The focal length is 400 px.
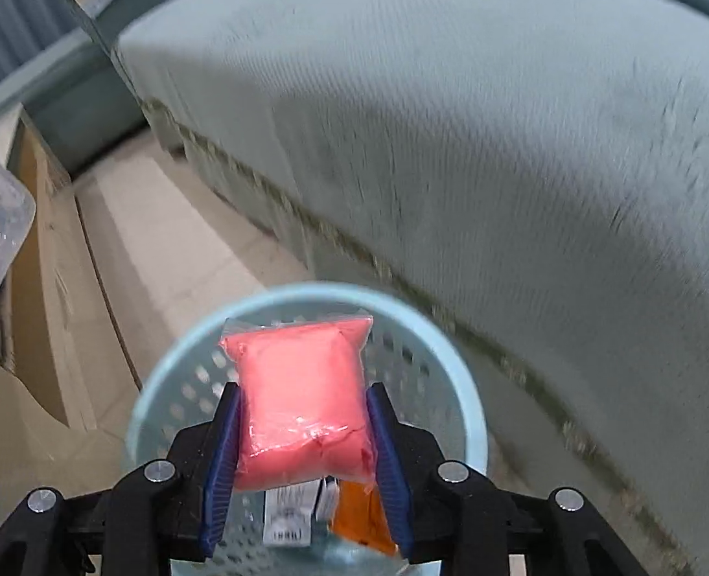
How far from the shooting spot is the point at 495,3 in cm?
25.2

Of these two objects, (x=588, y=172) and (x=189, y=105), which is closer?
(x=588, y=172)

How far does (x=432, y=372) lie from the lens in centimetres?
29.8

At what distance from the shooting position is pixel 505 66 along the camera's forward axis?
0.667 ft

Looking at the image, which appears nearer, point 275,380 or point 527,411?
point 275,380

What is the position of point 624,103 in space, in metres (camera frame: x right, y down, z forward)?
(0.153, -0.101, 0.167)

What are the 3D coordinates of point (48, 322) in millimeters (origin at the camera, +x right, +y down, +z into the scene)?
(-351, 38, 364)

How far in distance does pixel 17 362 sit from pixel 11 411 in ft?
0.265

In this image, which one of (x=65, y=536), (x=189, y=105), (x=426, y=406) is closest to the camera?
(x=65, y=536)

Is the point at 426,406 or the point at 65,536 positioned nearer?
the point at 65,536

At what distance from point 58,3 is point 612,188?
242.3cm

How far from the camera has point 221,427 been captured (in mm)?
91

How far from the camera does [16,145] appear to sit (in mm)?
524

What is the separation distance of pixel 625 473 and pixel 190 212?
900 mm

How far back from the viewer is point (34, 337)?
0.976ft

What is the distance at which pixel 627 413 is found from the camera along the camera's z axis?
0.209 metres

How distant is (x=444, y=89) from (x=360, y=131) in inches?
3.10

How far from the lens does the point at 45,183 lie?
0.669m

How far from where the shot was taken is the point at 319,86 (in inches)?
10.82

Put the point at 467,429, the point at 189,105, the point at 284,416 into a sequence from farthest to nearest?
the point at 189,105, the point at 467,429, the point at 284,416

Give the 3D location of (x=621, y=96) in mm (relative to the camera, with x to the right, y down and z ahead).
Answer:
(154, -108, 170)

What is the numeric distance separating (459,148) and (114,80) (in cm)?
127.3

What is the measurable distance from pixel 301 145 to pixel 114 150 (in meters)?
1.208
